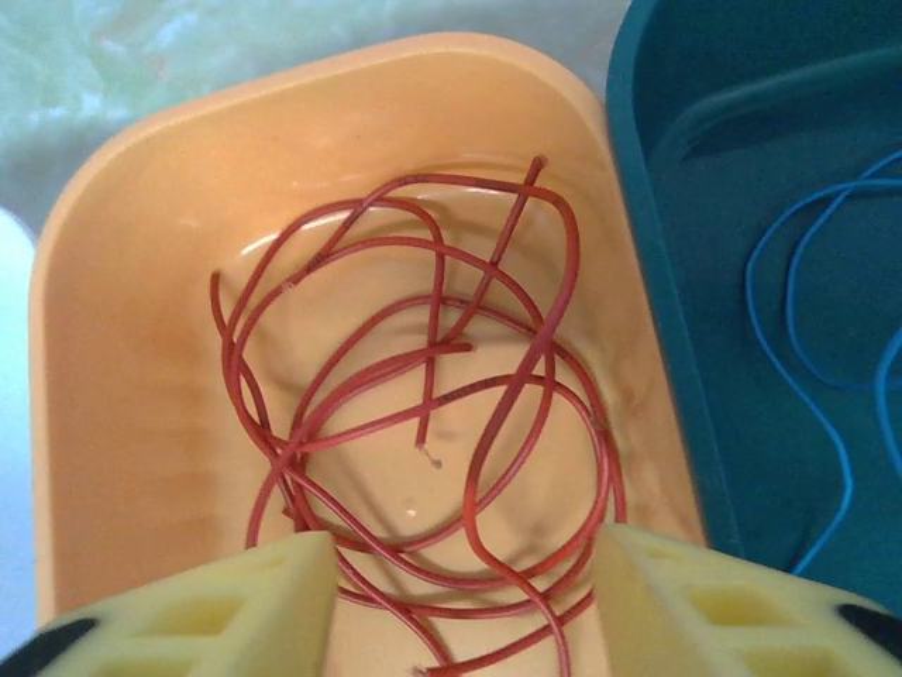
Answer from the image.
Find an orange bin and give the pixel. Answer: <85, 282>
